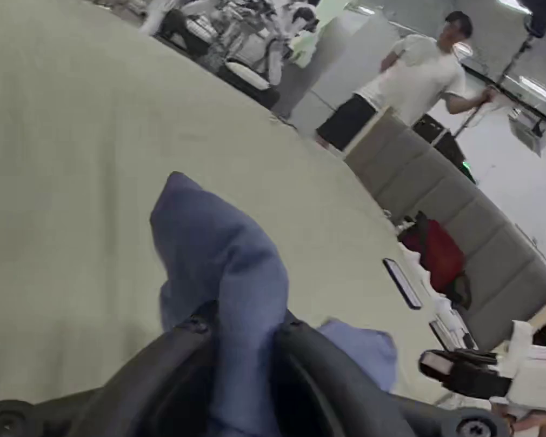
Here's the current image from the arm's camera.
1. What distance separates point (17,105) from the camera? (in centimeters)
25.2 centimeters
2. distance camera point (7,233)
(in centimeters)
17.5 centimeters
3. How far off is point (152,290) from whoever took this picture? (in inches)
9.9 inches
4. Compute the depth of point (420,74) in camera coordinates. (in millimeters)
1634 millimeters
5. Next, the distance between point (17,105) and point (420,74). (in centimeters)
199.2 centimeters
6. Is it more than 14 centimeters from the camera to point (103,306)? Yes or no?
yes
